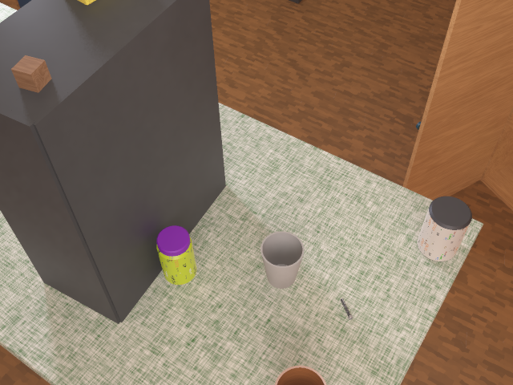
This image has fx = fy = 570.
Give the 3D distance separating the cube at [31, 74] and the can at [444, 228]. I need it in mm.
696
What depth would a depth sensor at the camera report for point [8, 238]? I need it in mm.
1106
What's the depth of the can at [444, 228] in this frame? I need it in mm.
978
